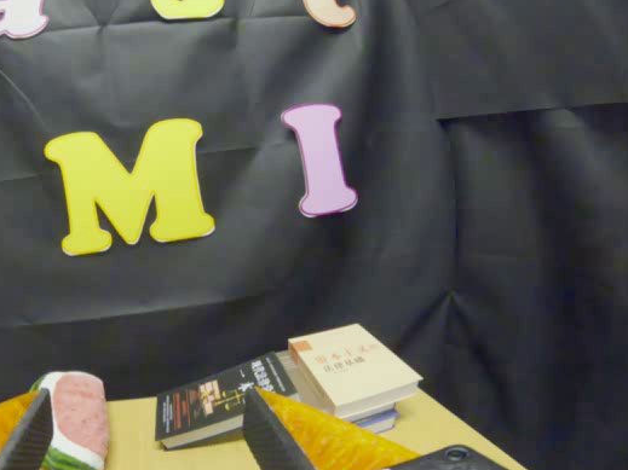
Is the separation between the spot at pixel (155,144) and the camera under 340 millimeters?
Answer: no
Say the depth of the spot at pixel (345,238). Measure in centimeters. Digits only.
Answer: 103.5
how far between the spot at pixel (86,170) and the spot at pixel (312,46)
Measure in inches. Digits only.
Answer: 27.0
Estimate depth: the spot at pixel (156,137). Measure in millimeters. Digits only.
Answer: 782
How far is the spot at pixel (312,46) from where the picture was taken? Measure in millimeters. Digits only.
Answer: 929
